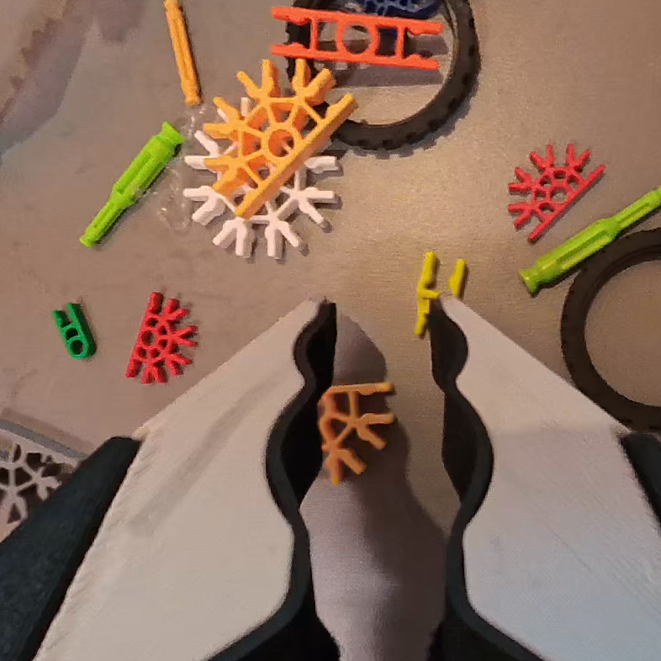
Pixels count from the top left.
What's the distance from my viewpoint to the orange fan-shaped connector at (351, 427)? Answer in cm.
I'd say 16.0 cm.
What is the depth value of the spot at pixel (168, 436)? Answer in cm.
Approximately 9.7 cm.
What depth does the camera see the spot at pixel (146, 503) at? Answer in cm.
The depth is 8.5 cm.
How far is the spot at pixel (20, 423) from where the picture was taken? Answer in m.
The spot at pixel (20, 423) sits about 0.186 m away.
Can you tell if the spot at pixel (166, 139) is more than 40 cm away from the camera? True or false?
False.
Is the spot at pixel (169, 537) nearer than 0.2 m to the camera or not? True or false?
True.
